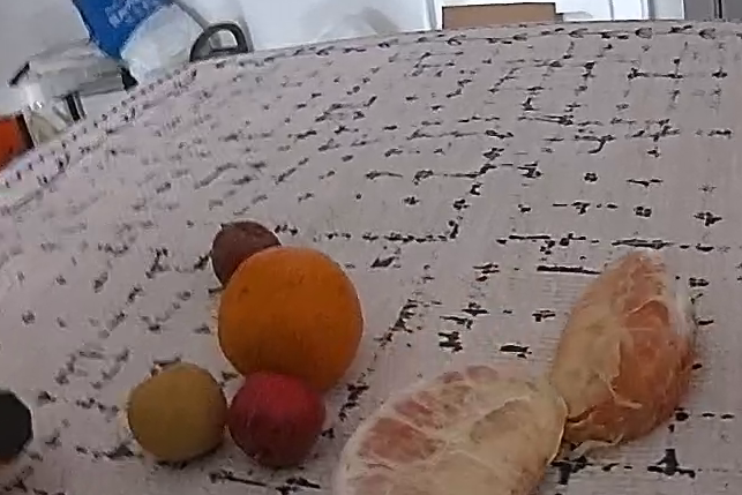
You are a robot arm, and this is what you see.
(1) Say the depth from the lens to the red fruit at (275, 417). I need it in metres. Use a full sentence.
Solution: Along the camera's viewing axis, the red fruit at (275, 417) is 0.209 metres out.
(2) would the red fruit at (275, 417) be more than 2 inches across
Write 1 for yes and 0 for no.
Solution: 0
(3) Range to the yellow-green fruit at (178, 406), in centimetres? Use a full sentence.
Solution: Measured from the camera, the yellow-green fruit at (178, 406) is 21.5 centimetres away.
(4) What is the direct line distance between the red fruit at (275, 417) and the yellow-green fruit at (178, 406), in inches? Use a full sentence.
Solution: From the red fruit at (275, 417) to the yellow-green fruit at (178, 406) it is 1.1 inches.
